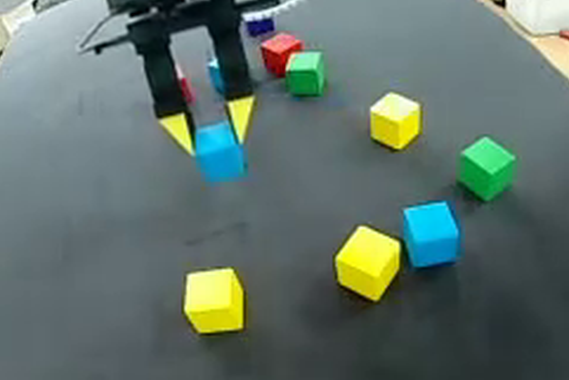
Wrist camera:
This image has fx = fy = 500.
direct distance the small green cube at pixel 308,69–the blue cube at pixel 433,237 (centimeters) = 22
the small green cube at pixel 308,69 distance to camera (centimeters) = 43
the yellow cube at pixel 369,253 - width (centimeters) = 4
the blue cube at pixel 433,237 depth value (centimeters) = 31
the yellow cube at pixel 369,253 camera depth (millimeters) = 306
